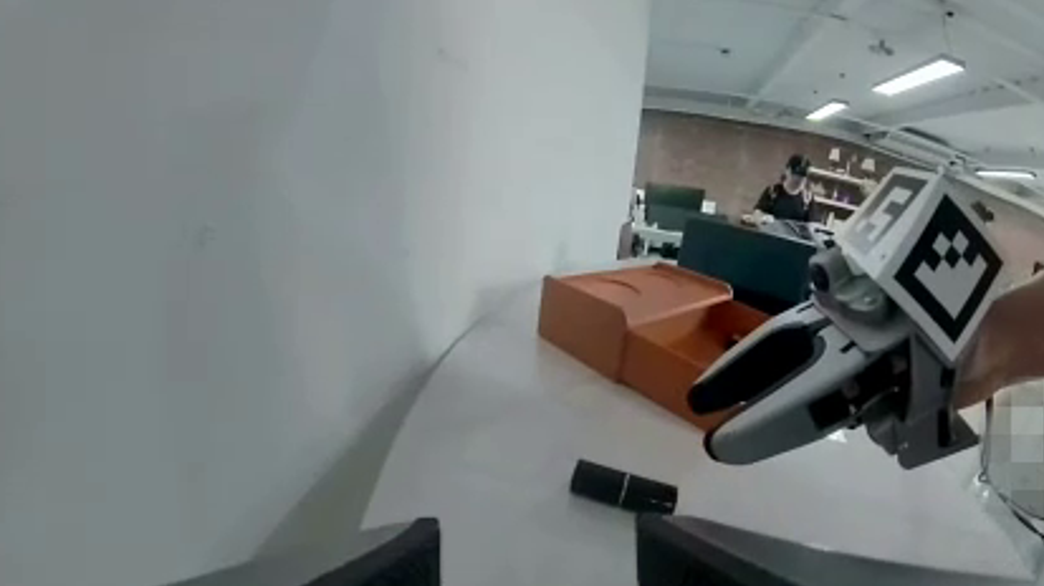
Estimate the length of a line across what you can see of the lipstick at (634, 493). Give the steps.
Real span ≈ 7.3 cm
Endpoints: (571, 475), (676, 505)
Apparent span = √((676 − 571)² + (505 − 475)²) = 109 px
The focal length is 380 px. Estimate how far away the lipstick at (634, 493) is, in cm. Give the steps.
Depth = focal length × real span / apparent span = 380 × 7.3 / 109 = 25.4 cm
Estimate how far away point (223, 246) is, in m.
0.17
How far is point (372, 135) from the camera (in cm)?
26.0
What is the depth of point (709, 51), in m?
2.98
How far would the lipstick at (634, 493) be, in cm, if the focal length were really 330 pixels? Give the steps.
Depth = focal length × real span / apparent span = 330 × 7.3 / 109 = 22.1 cm
